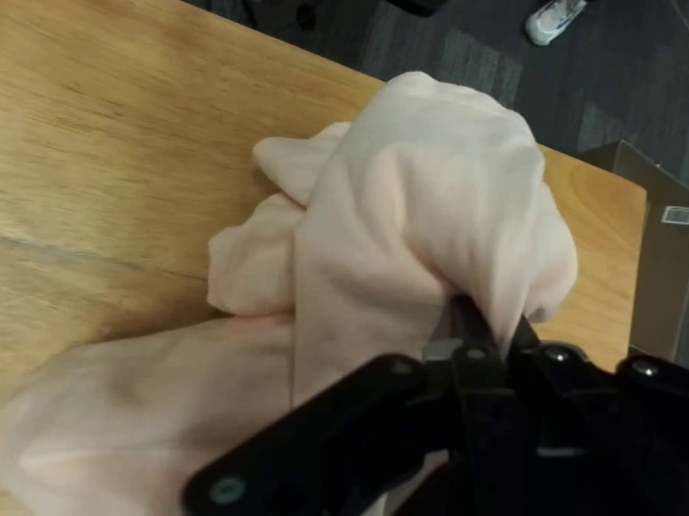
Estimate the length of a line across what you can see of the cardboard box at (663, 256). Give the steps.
True size ≈ 46.0 cm
Edges: (635, 149), (682, 324)
Size in pixels = sqrt((682 - 635)^2 + (324 - 149)^2) = 181 px
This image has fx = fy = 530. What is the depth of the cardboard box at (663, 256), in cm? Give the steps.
Depth = focal length * true size / size in pixels = 530 * 46.0 / 181 = 134.7 cm
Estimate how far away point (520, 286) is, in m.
0.15
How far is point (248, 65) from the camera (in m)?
0.30
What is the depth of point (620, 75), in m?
1.70
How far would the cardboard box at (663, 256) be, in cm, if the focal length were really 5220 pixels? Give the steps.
Depth = focal length * true size / size in pixels = 5220 * 46.0 / 181 = 1326.6 cm
